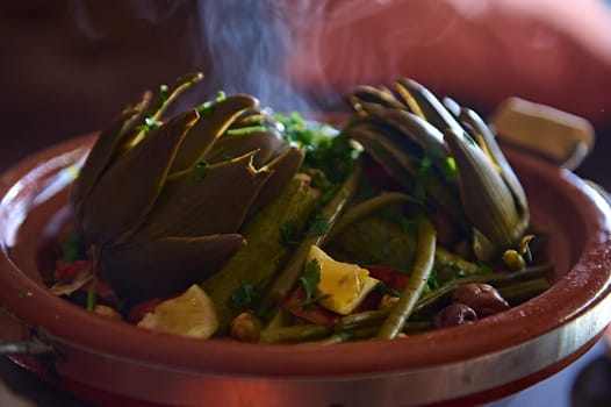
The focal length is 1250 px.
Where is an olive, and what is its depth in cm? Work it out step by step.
Position in the image: (480, 298)
Opposite edges: (454, 290), (508, 307)
Size in the image = sqrt((508 - 454)^2 + (307 - 290)^2) = 57 px
Physical size ≈ 2.4 cm
Depth = focal length * physical size / size in the image = 1250 * 2.4 / 57 = 52.6 cm
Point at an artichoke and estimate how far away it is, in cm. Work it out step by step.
Position in the image: (177, 190)
Opposite edges: (93, 259), (267, 115)
Size in the image = sqrt((267 - 93)^2 + (259 - 115)^2) = 226 px
Physical size ≈ 9.9 cm
Depth = focal length * physical size / size in the image = 1250 * 9.9 / 226 = 54.8 cm
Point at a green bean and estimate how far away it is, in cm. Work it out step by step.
Position in the image: (447, 287)
Opposite edges: (336, 325), (552, 269)
Size in the image = sqrt((552 - 336)^2 + (325 - 269)^2) = 223 px
Physical size ≈ 9.9 cm
Depth = focal length * physical size / size in the image = 1250 * 9.9 / 223 = 55.5 cm
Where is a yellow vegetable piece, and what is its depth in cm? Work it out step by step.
Position in the image: (184, 315)
Opposite edges: (138, 322), (215, 312)
Size in the image = sqrt((215 - 138)^2 + (322 - 312)^2) = 78 px
Physical size ≈ 3.2 cm
Depth = focal length * physical size / size in the image = 1250 * 3.2 / 78 = 51.3 cm
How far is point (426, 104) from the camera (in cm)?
59.3
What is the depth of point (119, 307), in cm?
55.9
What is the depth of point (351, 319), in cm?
51.7
